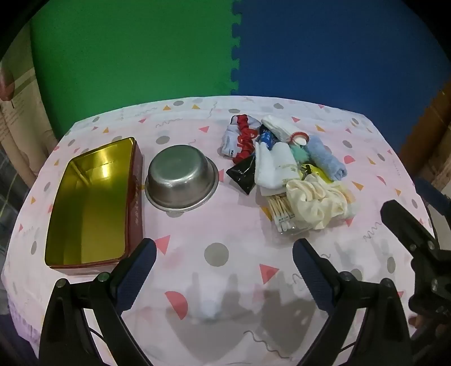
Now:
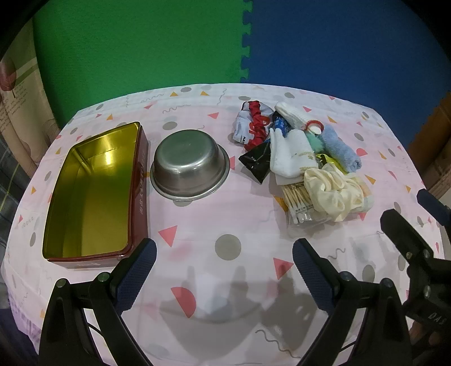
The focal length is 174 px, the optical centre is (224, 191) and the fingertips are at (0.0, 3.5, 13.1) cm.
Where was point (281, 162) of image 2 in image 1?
[265, 174]
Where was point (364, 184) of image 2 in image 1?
[349, 191]
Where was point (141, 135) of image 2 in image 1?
[136, 150]
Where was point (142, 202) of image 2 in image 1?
[137, 214]
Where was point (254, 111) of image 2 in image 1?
[242, 124]
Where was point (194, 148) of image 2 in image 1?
[185, 163]
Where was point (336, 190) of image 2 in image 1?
[317, 199]
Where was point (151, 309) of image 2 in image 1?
[146, 313]
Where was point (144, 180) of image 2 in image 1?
[139, 192]
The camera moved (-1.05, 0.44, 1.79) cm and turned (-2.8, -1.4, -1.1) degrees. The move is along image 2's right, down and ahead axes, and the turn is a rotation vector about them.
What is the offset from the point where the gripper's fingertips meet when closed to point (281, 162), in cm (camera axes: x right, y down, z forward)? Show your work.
In image 1: (265, 174)
Lens distortion: too large to triangulate
Estimated depth ≈ 20.4 cm
Right of the camera ≈ 7.0 cm
Down from the camera ≈ -3.6 cm
Offset = (right, down, depth) − fingertips = (7.0, -3.6, 20.4) − (0.0, 3.5, 13.1) = (7.0, -7.1, 7.3) cm
Between the fingers? no
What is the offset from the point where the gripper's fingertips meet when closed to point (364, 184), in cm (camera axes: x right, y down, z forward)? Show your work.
In image 1: (349, 191)
Lens distortion: too large to triangulate
Estimated depth ≈ 20.6 cm
Right of the camera ≈ 21.7 cm
Down from the camera ≈ -1.1 cm
Offset = (right, down, depth) − fingertips = (21.7, -1.1, 20.6) − (0.0, 3.5, 13.1) = (21.7, -4.6, 7.5) cm
Between the fingers? no
